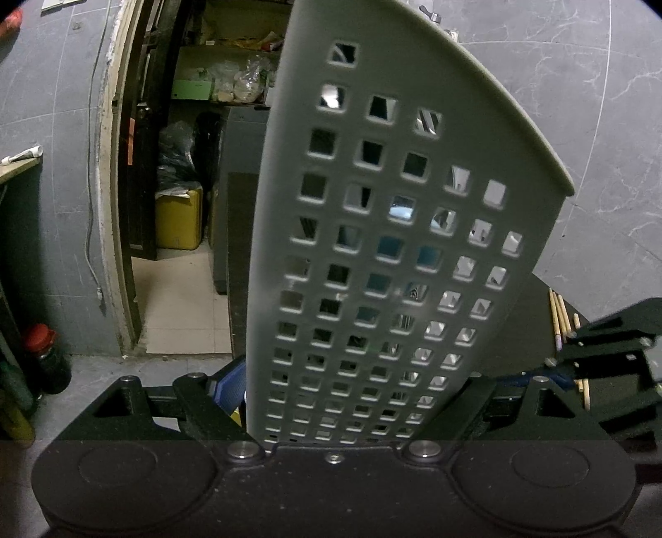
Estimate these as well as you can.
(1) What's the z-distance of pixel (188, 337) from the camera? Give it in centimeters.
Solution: 118.0 centimeters.
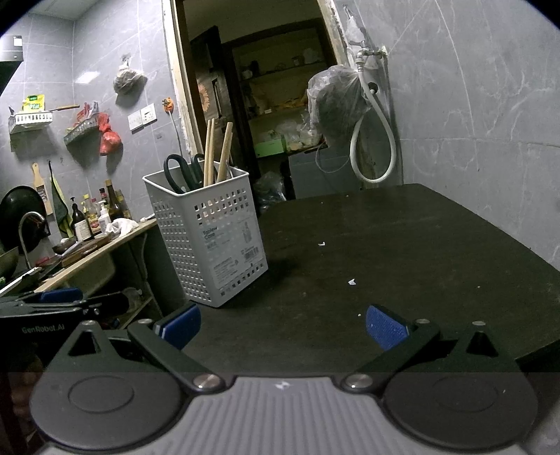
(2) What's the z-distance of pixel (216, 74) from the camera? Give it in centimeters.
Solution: 162.1 centimeters.
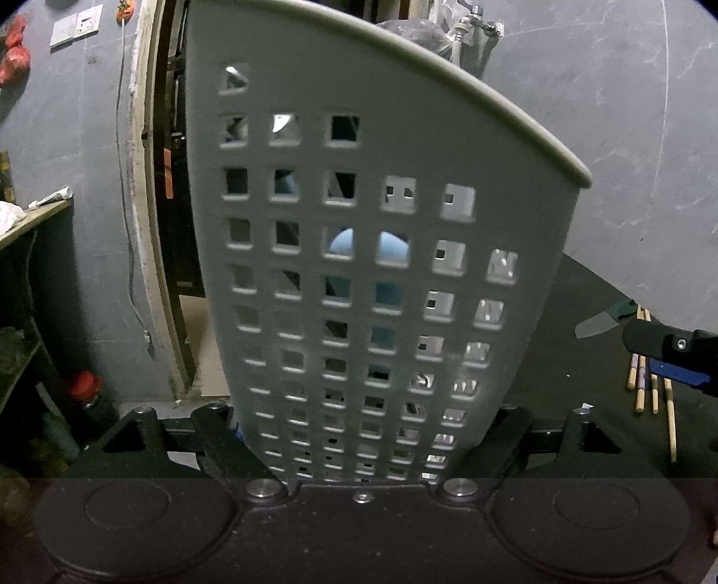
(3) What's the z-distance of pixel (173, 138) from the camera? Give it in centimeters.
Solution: 124.4 centimeters.
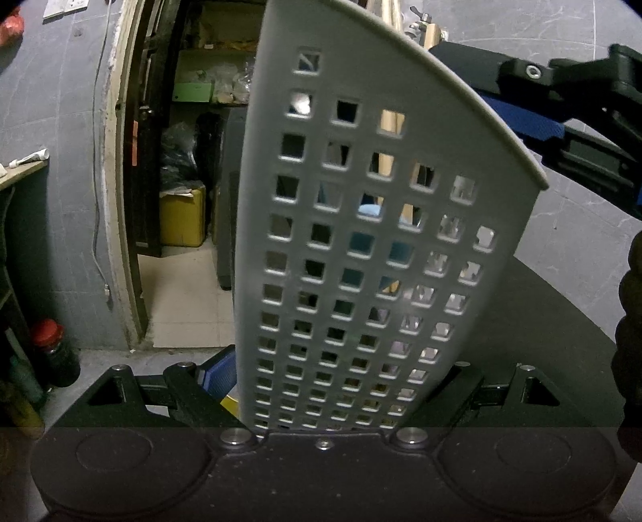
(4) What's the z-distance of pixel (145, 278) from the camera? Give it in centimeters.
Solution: 141.3 centimeters.
